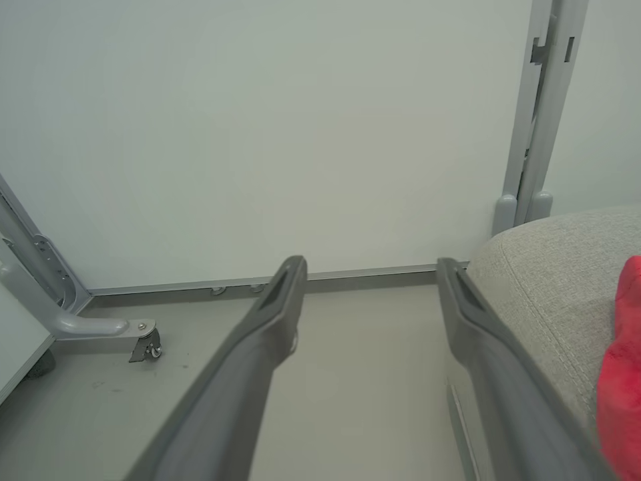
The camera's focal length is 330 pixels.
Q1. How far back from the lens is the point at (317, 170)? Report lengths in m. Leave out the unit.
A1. 0.602

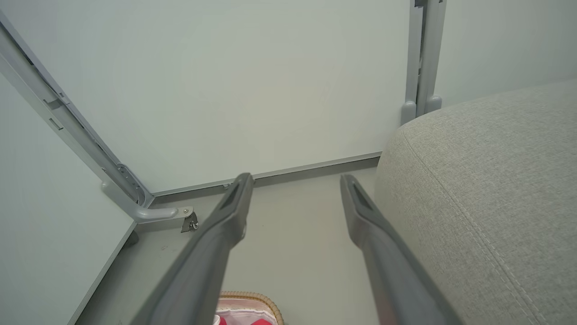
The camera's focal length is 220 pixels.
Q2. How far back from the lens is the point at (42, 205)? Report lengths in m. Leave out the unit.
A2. 0.498

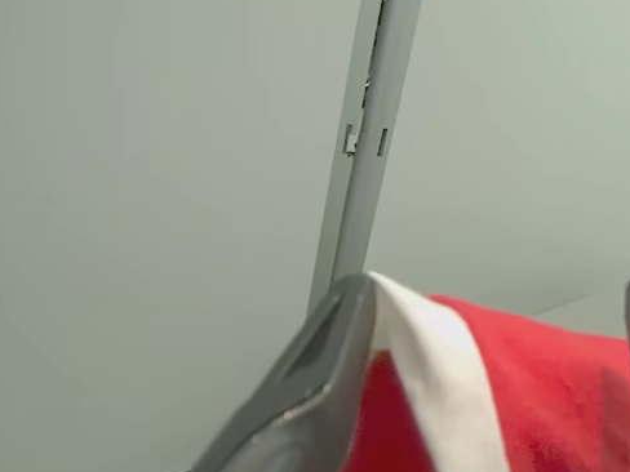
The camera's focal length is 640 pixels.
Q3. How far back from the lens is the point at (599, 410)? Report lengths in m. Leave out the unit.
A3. 0.101

